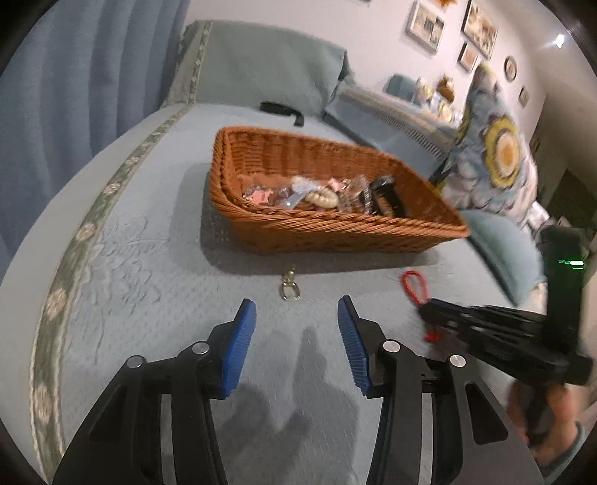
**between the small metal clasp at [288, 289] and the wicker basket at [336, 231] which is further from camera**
The small metal clasp sits farther back.

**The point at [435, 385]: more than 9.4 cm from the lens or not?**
no

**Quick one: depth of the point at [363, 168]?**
About 33.0 cm from the camera.

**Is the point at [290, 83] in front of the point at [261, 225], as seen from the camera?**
no

